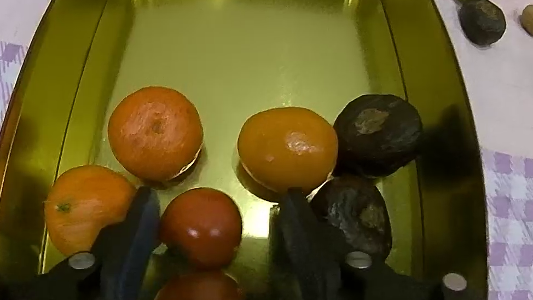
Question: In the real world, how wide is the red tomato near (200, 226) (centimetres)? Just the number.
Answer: 3.0

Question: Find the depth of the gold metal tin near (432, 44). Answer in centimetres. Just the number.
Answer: 13.2

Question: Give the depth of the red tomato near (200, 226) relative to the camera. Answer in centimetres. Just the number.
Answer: 11.2

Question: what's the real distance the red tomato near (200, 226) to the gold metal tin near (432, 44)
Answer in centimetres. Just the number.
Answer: 12.7

